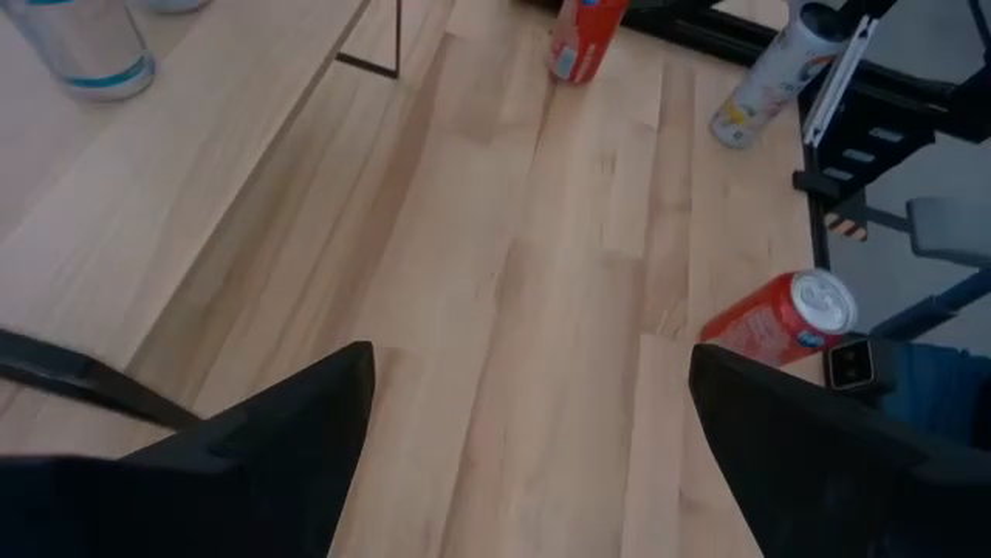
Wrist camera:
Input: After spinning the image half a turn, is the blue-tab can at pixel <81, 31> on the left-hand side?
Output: no
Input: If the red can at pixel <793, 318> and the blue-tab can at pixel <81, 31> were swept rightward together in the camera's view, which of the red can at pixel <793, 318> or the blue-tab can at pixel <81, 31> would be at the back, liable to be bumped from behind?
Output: the blue-tab can
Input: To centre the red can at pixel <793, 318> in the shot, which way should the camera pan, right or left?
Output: right
